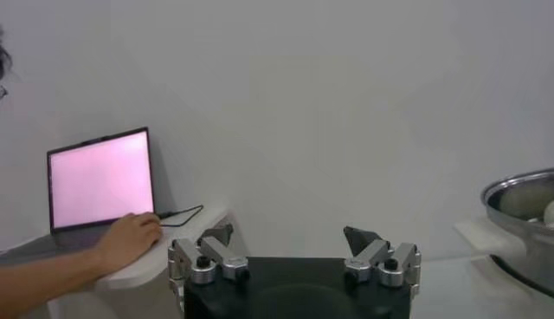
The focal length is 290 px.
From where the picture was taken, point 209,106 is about 75.6 cm away.
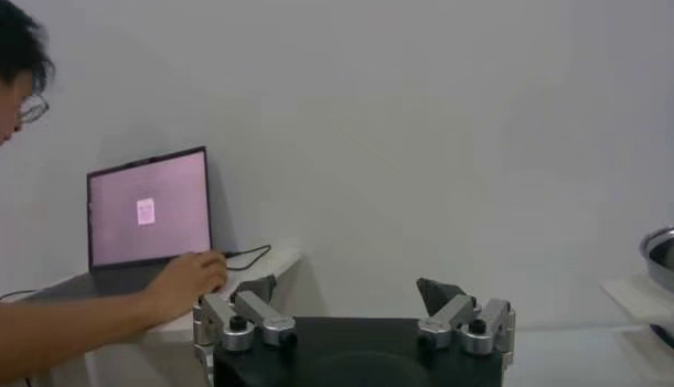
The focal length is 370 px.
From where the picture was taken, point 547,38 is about 61.3 cm away.
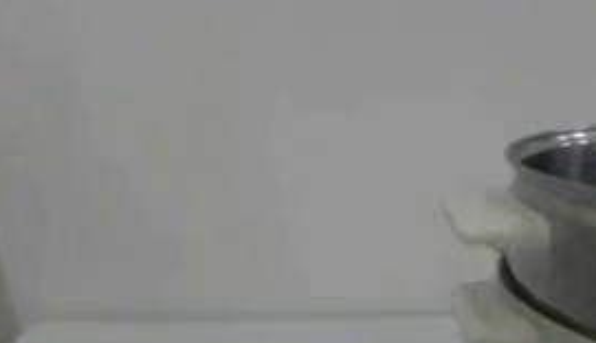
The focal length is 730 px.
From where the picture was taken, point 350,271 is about 75.2 cm away.
